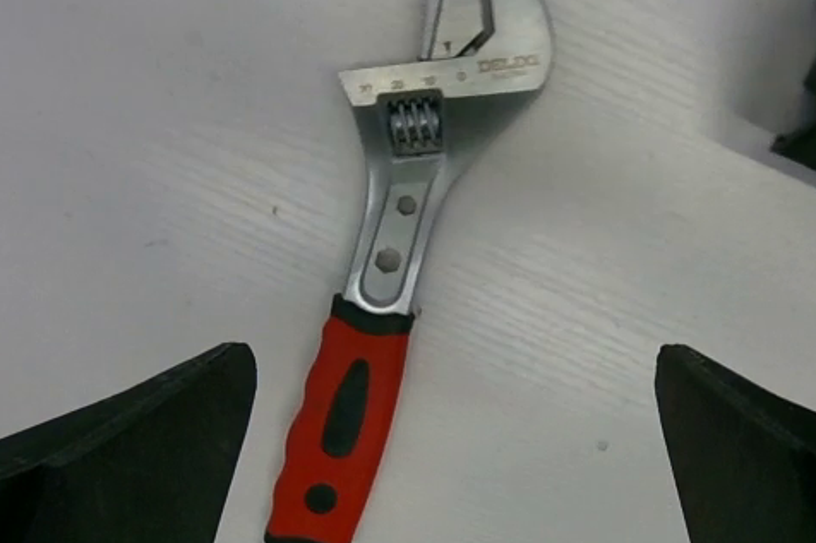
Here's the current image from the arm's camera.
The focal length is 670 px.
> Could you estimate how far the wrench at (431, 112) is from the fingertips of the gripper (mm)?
The wrench is 97 millimeters away.
